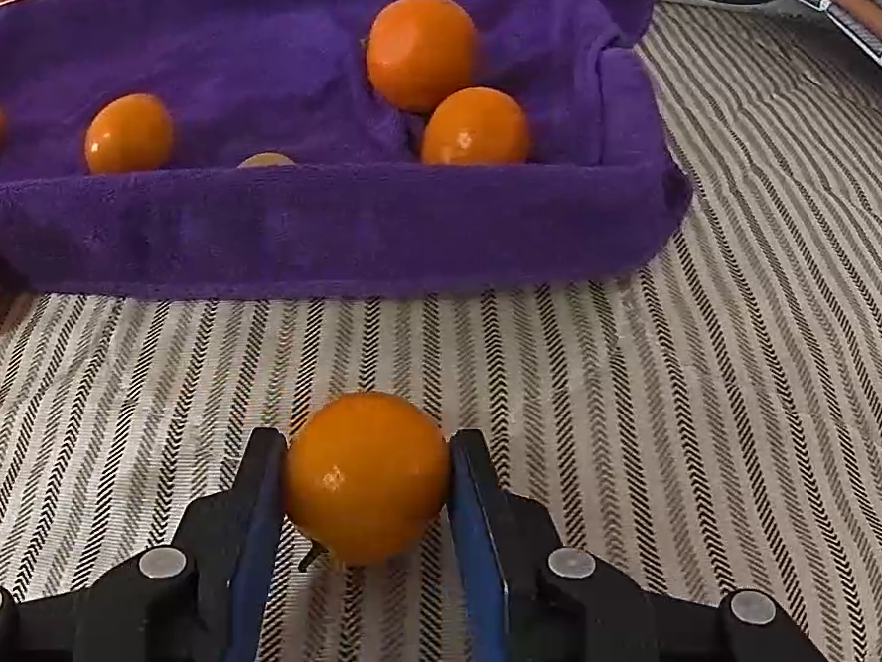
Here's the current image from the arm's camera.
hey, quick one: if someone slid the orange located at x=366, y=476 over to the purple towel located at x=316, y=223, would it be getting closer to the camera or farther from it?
Farther.

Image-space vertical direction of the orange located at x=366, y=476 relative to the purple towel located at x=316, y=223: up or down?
Down.

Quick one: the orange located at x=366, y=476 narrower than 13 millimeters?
Nope.

